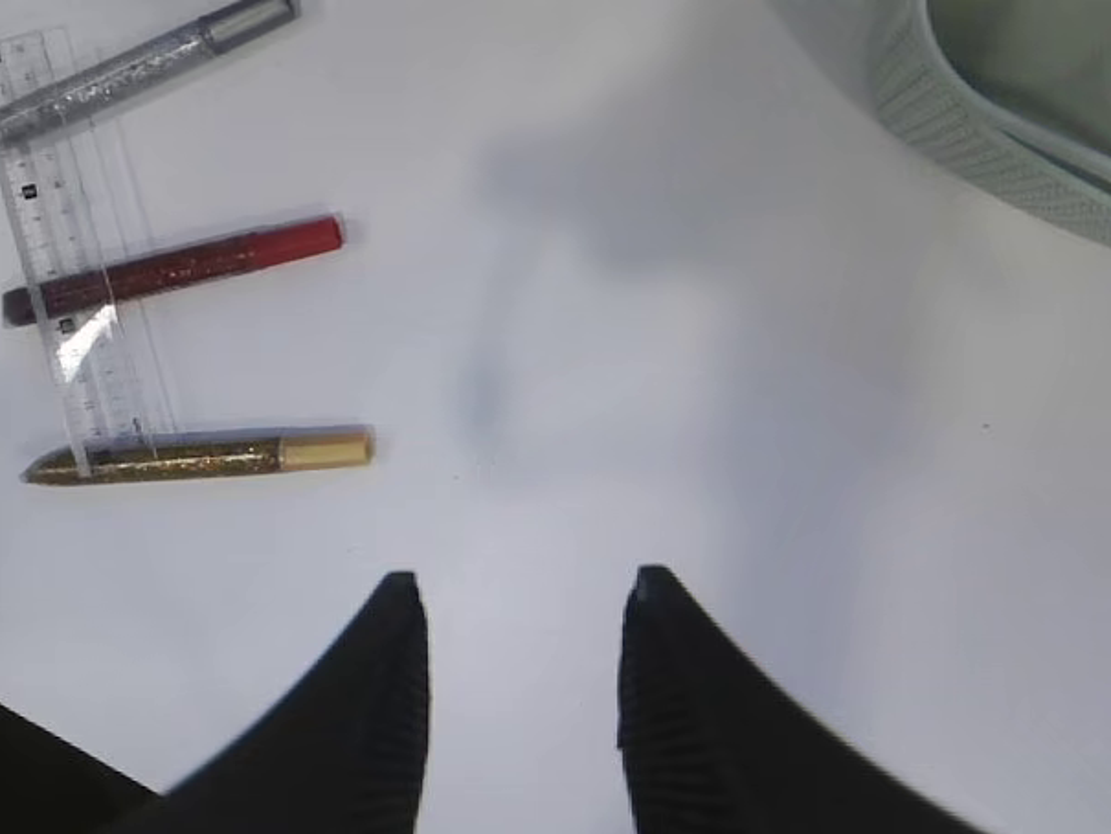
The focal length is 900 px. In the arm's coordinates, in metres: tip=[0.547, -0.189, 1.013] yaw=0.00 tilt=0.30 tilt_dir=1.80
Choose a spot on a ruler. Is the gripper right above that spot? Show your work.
Ruler: pixel (65, 182)
Going straight down, the gripper lands at: (548, 394)
Offset right in the picture: about -0.181 m
Offset up in the picture: about 0.078 m
Picture right, in the arm's axes = (cos(yaw), sin(yaw)) = (cos(0.00), sin(0.00)) = (1.000, 0.000)
Picture up, in the arm's axes = (-sin(yaw), cos(yaw)) = (0.000, 1.000)
Move = offset right * picture right + offset up * picture up = -0.181 * (1.000, 0.000) + 0.078 * (0.000, 1.000) = (-0.181, 0.078) m
Goal = tip + move = (0.547, -0.189) + (-0.181, 0.078) = (0.366, -0.111) m
Length of the move = sqrt((-0.181)^2 + 0.078^2) = 0.197 m
Lined up (within 0.02 m)? 0.197 >= 0.02, so no
